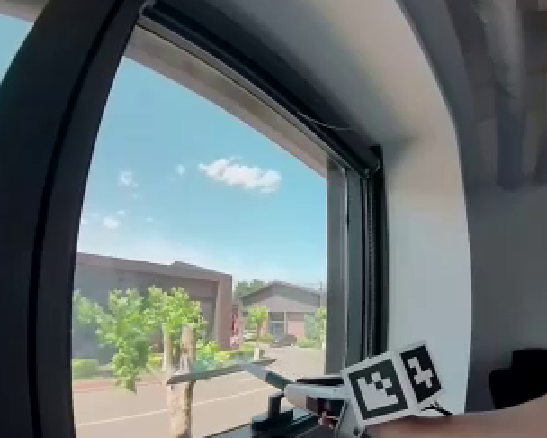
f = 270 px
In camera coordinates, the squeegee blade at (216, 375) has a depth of 0.456 m.
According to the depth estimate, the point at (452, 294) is 0.702 m from the camera.
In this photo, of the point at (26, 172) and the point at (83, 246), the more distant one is the point at (83, 246).
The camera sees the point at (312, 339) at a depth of 0.729 m.
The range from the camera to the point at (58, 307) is 0.226 m.
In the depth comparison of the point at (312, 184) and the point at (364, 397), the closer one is the point at (364, 397).
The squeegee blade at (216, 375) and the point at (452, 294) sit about 0.693 m from each other.
